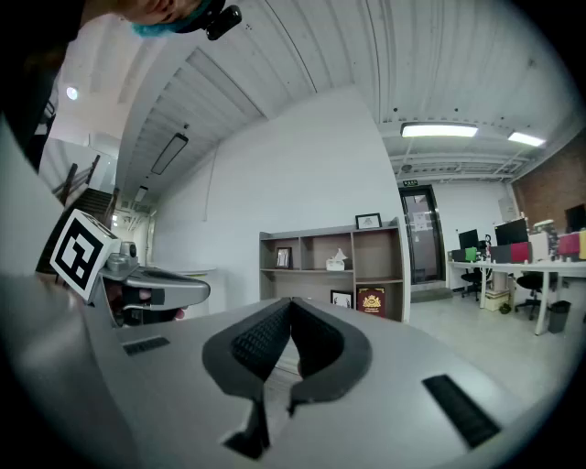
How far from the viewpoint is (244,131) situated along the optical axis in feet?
5.137

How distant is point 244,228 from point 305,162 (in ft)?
2.585

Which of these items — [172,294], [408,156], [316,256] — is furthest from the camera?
[408,156]

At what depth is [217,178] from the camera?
161.0cm

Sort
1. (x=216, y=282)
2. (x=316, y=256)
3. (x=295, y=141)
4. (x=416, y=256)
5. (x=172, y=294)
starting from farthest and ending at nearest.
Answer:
(x=416, y=256), (x=216, y=282), (x=295, y=141), (x=316, y=256), (x=172, y=294)

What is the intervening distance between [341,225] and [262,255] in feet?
1.929

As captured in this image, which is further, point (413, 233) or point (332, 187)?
point (413, 233)

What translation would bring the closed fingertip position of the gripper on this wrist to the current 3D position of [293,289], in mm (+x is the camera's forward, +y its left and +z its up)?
(837, -5, -360)

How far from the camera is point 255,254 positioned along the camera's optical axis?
1.140 m

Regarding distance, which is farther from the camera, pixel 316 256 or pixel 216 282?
pixel 216 282

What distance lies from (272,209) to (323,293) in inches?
29.74

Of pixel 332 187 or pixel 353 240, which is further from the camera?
pixel 332 187

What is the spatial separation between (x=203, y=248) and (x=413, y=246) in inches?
110.76

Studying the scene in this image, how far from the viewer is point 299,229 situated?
99.7 cm

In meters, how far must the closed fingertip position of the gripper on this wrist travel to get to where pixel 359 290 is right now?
0.775

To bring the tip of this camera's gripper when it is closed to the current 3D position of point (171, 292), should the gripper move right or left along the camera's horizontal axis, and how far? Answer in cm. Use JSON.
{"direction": "left", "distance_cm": 12.0}

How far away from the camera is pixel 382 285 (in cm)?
69.4

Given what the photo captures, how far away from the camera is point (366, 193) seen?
82.9cm

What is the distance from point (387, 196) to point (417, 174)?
8.206 ft

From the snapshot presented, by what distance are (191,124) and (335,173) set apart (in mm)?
2106

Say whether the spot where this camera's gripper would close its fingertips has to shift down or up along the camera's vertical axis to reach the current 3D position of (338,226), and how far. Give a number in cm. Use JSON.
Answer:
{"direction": "up", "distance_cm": 8.9}

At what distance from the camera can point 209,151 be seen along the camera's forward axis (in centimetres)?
191.7

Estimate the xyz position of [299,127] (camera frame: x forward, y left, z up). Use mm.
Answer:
(1160, -59, 1018)

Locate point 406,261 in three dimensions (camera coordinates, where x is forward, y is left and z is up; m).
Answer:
(0.665, -0.659, -0.171)

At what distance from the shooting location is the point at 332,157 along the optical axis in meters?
0.969

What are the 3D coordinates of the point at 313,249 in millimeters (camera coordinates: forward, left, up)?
(929, -135, -119)

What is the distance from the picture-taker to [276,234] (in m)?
1.077
